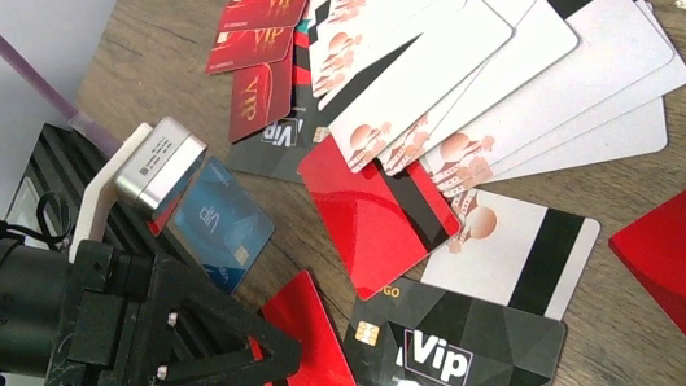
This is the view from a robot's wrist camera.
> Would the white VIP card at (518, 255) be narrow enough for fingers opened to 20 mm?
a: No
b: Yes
a: No
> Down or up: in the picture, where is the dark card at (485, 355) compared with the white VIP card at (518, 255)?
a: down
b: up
a: down
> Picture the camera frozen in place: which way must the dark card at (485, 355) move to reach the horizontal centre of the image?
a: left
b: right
a: left
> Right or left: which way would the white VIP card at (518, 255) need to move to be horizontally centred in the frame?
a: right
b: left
b: left
